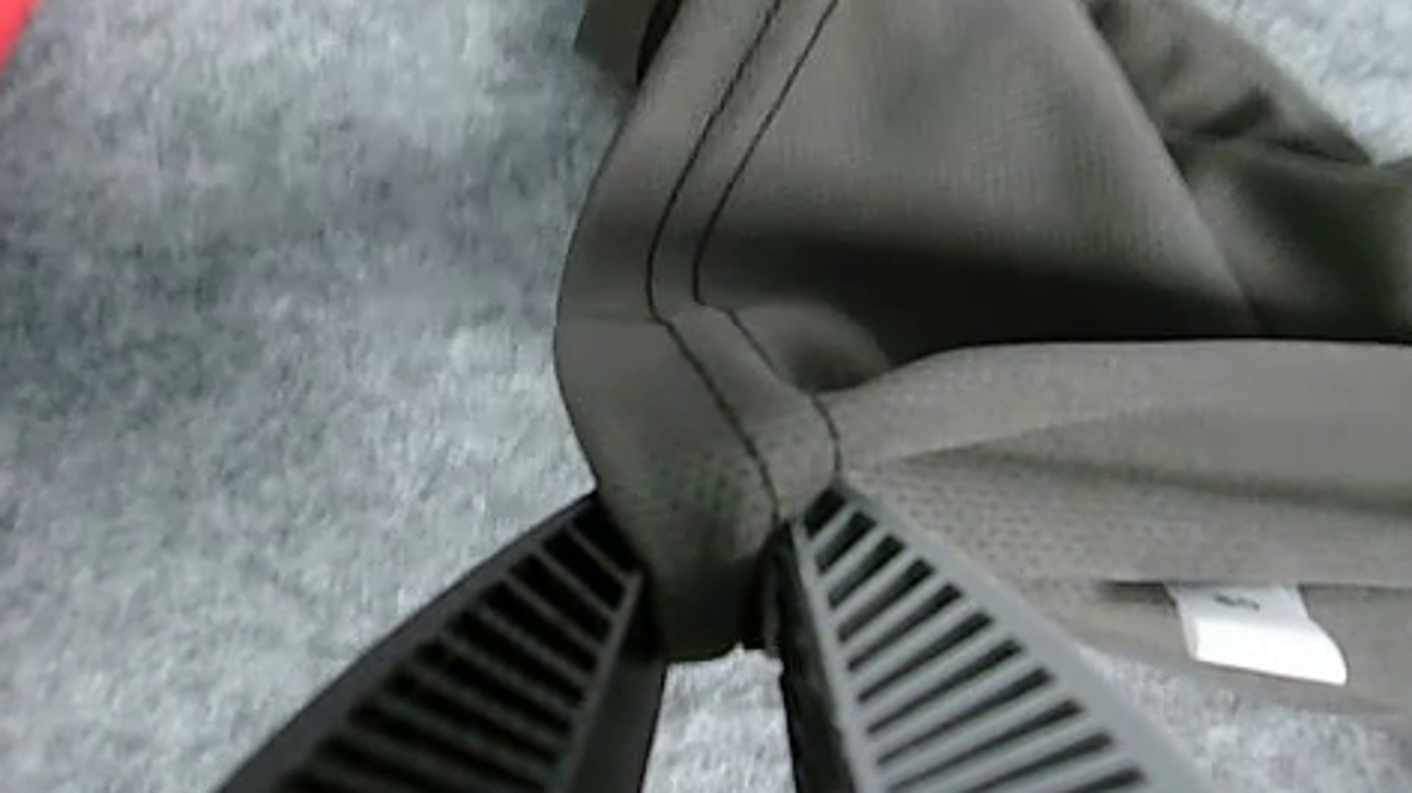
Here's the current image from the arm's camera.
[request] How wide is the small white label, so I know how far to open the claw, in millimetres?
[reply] 11 mm or so.
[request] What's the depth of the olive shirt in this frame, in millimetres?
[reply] Close to 190 mm.
